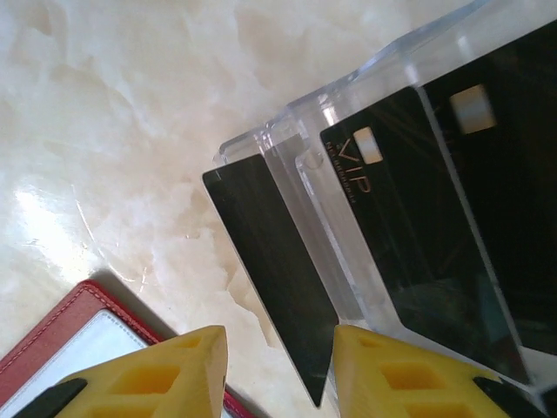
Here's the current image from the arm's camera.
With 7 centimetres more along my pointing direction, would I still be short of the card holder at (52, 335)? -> no
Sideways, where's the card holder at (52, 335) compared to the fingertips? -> left 9.7 centimetres
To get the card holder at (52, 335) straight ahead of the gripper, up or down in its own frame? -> down
